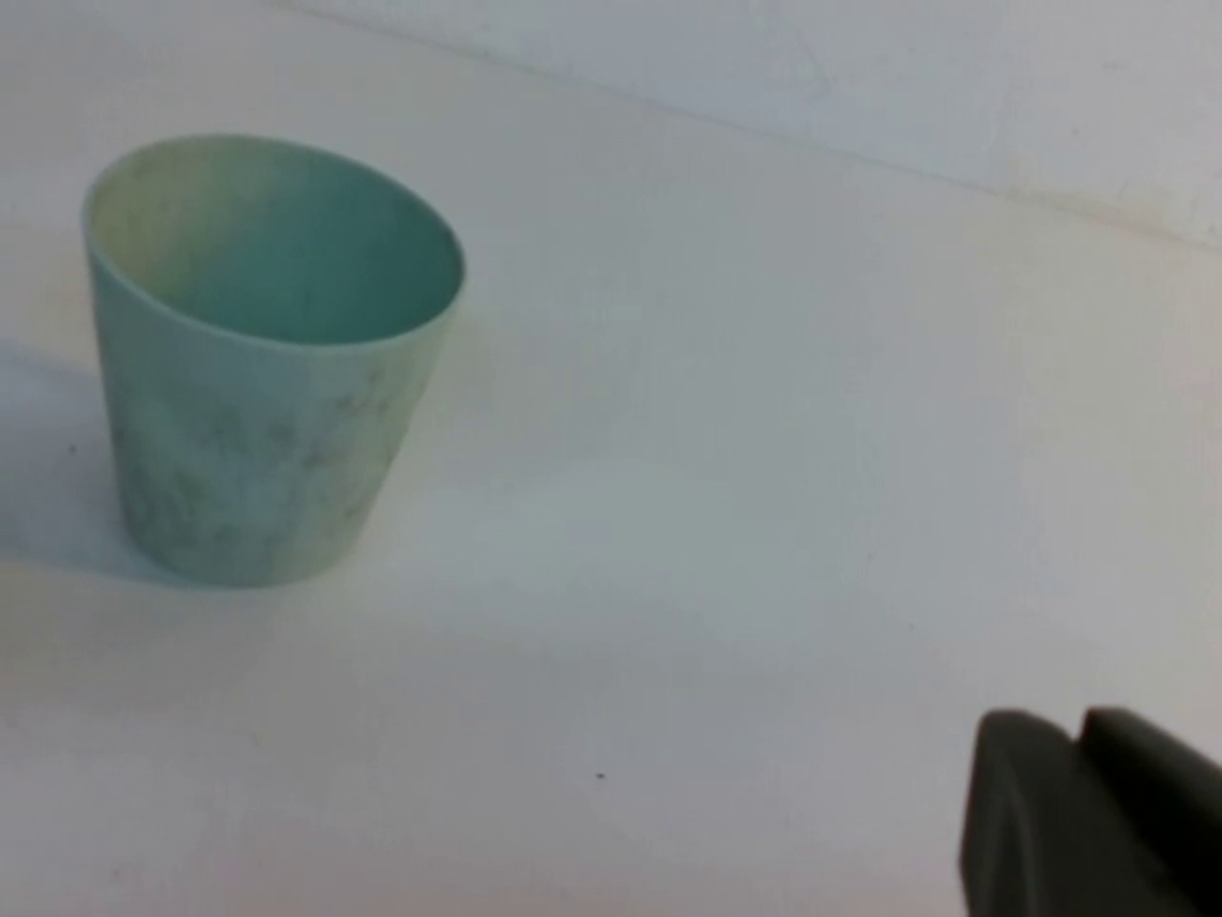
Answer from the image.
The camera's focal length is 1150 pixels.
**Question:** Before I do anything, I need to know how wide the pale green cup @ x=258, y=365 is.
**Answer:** About 7.3 cm across.

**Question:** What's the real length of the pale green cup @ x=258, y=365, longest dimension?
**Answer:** Maybe 10.6 cm.

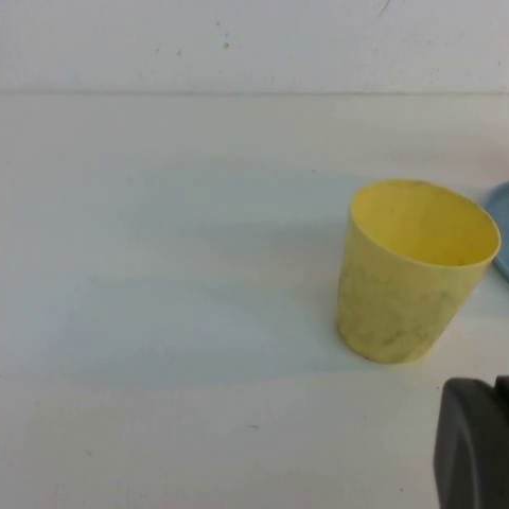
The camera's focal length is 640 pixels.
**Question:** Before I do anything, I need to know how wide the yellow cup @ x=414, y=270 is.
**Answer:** About 7.3 cm across.

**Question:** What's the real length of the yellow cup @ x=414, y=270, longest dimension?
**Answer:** Maybe 10.6 cm.

